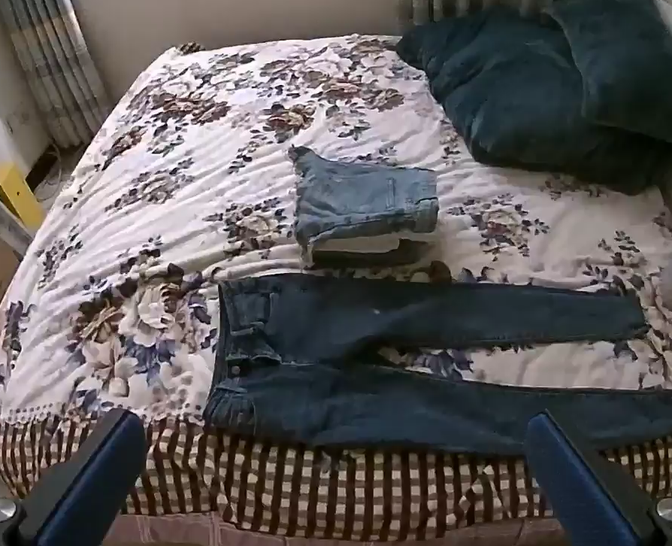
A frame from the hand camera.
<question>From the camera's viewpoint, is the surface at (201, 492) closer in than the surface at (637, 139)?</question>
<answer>yes</answer>
